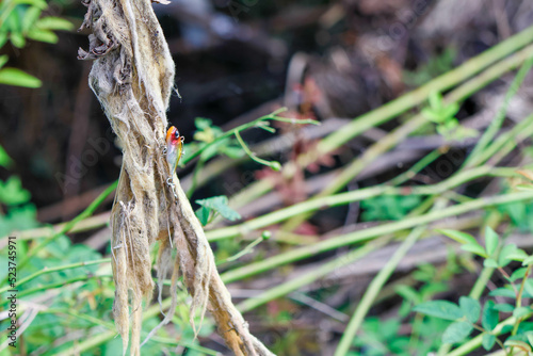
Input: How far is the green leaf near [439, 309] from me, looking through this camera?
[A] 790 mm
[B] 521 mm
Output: B
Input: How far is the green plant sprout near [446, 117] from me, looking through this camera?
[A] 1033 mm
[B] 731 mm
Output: B
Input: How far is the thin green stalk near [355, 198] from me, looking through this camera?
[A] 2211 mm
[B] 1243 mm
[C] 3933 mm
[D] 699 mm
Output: D
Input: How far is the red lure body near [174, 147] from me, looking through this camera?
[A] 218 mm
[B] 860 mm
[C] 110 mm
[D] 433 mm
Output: D
